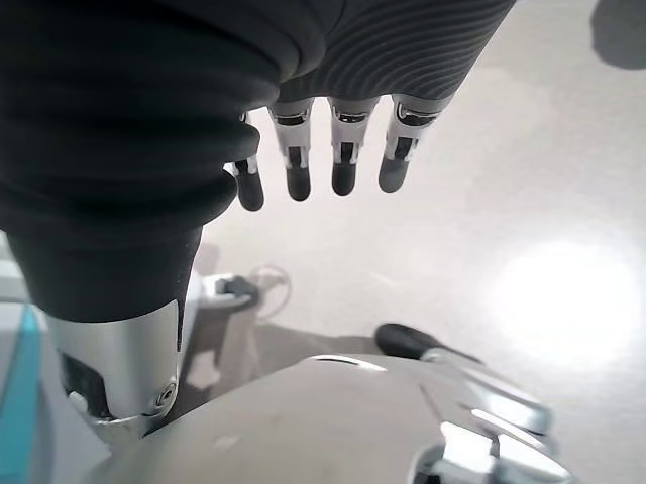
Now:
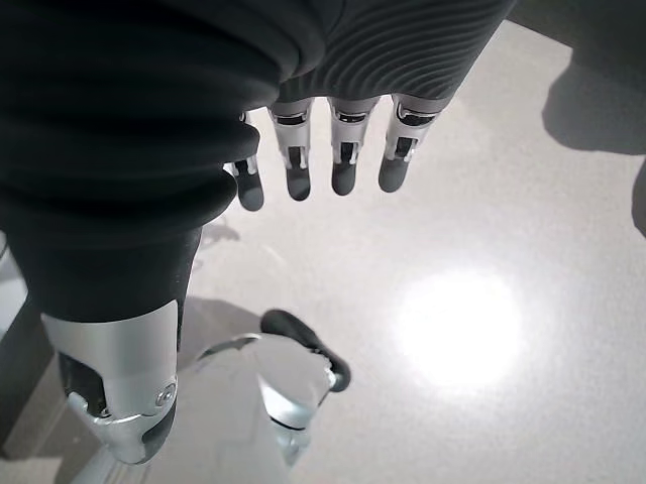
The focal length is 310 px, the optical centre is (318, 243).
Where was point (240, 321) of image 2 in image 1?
[356, 344]
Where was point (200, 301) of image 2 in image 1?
[313, 335]
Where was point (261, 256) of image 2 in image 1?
[355, 277]
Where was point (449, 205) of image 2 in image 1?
[528, 170]
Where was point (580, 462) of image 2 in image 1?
out of view
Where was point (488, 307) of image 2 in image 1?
[614, 260]
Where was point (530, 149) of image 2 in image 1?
[595, 87]
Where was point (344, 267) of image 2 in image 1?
[440, 264]
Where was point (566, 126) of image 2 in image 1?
[625, 51]
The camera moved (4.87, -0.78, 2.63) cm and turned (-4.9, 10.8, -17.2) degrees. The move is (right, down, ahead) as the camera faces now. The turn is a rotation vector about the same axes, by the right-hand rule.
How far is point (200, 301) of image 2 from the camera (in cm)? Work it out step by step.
In image 1: (313, 335)
Lens distortion: small
Without the rotation = (313, 335) rotated by (4.9, -10.8, 17.2) degrees = (232, 295)
Parallax in x = 232 - 200 = 32 px
Pixels from centre = 232 - 318 = -86 px
Depth = (focal length * move right - pixels from centre * move ahead) / parallax = (310 * 4.87 - (-86) * 2.63) / 32 = (1509.7 - (-226.18)) / 32 = 1735.88 / 32 = 54.2 cm
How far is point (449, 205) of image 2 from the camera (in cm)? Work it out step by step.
In image 1: (528, 170)
Lens distortion: small
Without the rotation = (528, 170) rotated by (4.9, -10.8, 17.2) degrees = (469, 203)
Parallax in x = 469 - 449 = 20 px
Pixels from centre = 469 - 318 = 151 px
Depth = (focal length * move right - pixels from centre * move ahead) / parallax = (310 * 4.87 - 151 * 2.63) / 20 = (1509.7 - 397.13) / 20 = 1112.57 / 20 = 55.6 cm
